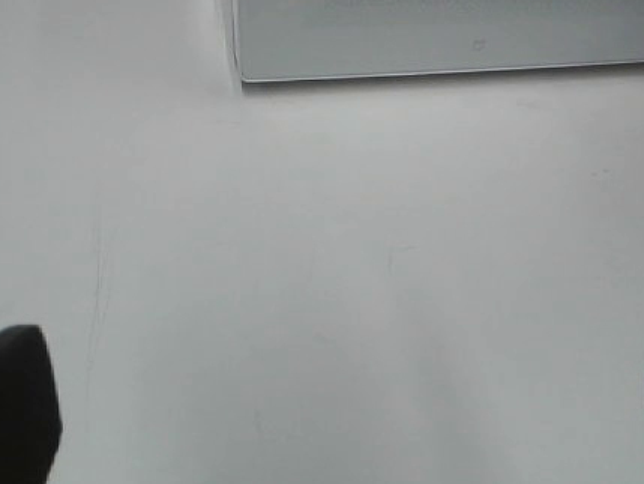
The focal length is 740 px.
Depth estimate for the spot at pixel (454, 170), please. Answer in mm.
About 501 mm.

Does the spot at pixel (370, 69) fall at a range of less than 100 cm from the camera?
Yes

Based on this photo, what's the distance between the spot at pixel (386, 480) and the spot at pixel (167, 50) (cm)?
My estimate is 35.9 cm.

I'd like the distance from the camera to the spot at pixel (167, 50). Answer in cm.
Close to 56.6 cm.

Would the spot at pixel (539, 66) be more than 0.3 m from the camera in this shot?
Yes

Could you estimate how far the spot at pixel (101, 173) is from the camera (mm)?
Its depth is about 488 mm.

